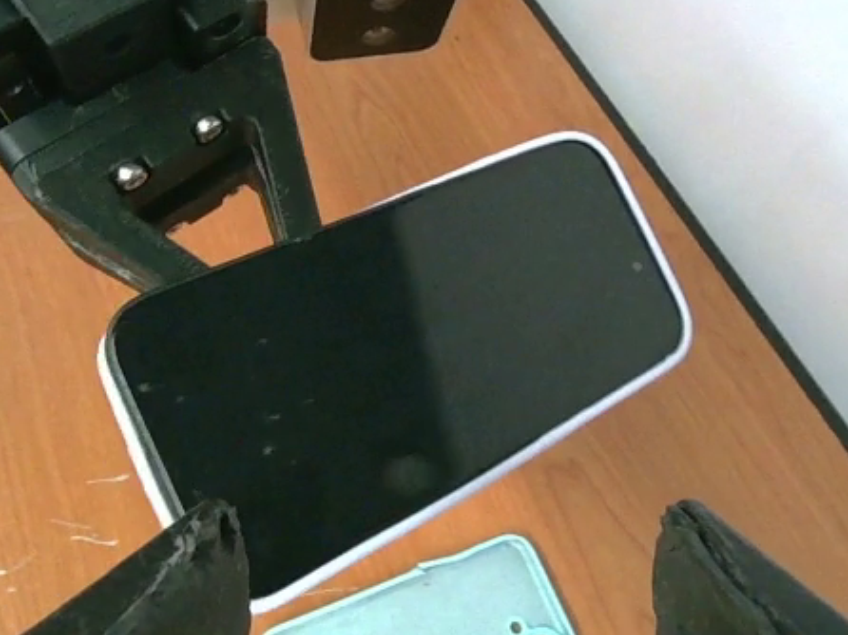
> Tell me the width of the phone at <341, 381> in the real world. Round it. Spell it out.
Seven centimetres
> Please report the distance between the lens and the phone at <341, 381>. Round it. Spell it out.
Seventeen centimetres
